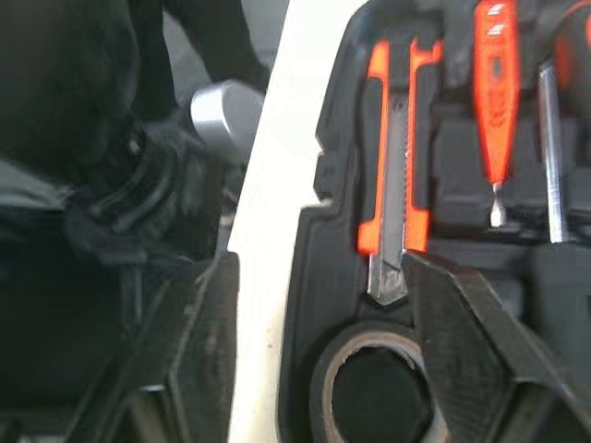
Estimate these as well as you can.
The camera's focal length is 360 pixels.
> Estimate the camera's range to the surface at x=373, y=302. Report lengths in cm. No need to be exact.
About 14 centimeters.
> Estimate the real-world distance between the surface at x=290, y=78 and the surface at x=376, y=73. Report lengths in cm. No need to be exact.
About 6 centimeters.
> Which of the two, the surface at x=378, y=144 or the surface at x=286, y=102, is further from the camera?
The surface at x=286, y=102.
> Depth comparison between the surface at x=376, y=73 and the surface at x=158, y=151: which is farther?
The surface at x=158, y=151.
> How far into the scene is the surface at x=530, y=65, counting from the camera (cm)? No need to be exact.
About 17 centimeters.
